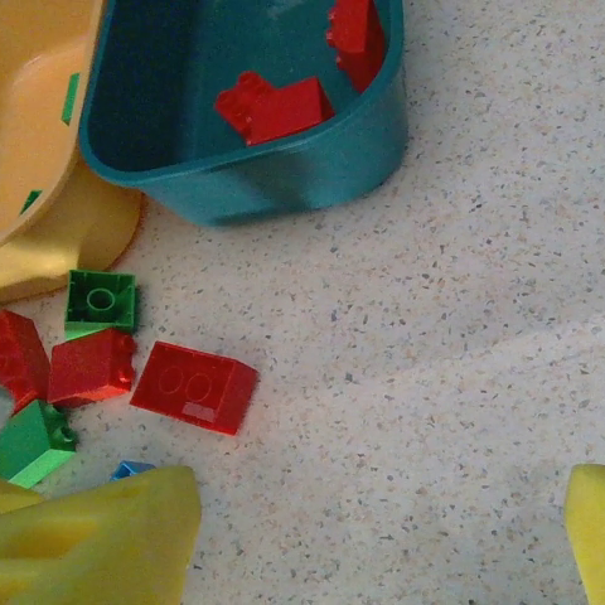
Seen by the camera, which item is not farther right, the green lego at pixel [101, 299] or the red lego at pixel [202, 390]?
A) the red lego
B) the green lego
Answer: B
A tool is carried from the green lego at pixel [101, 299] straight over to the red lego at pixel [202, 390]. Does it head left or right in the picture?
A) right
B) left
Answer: A
